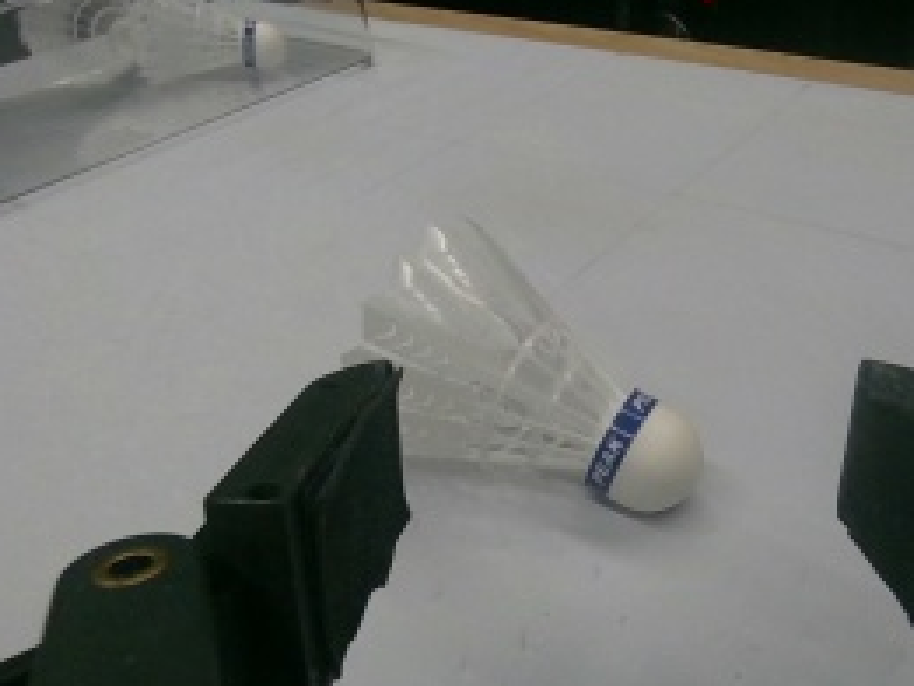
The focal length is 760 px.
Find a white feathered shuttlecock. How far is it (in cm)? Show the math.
Pixel: (173, 36)
Edges: (19, 29), (278, 29)
Size in pixels = 278 - 19 = 259 px
Real size ≈ 12.2 cm
Depth = focal length × real size / size in pixels = 760 × 12.2 / 259 = 35.8 cm
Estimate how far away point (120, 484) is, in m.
0.200
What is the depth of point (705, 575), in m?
0.167
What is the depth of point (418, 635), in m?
0.159
